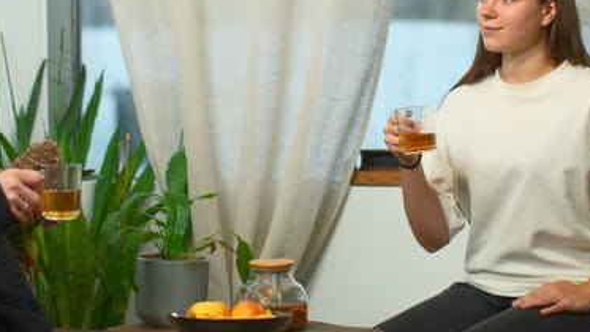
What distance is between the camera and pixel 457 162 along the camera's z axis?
10.4ft

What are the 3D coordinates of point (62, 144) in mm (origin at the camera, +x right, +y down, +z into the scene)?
(-652, -60, 3872)

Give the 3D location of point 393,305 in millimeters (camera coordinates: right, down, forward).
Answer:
(261, 373, 3704)

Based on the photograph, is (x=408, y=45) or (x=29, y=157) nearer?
(x=29, y=157)

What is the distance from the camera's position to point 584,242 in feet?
9.78

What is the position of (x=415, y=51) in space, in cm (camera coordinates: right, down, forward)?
(32, -31, 375)

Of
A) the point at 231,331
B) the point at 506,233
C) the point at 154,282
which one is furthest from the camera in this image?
the point at 154,282

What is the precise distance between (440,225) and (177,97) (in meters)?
1.01

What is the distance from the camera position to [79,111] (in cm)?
415

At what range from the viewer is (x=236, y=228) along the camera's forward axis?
12.4 feet

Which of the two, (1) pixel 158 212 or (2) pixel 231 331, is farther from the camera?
(1) pixel 158 212

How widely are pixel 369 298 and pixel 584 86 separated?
1.01 metres

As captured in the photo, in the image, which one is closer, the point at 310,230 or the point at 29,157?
the point at 29,157

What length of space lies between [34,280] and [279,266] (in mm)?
1155

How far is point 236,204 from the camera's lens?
3.84m

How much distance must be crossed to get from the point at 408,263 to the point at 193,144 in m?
0.67

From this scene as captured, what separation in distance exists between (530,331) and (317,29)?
1.14m

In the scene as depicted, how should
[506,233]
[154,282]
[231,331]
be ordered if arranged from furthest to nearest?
[154,282]
[506,233]
[231,331]

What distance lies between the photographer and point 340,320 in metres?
3.79

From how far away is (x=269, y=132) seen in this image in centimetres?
374

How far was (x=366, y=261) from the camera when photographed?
12.3ft

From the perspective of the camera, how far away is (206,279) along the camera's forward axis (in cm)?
367

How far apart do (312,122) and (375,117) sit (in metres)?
0.22
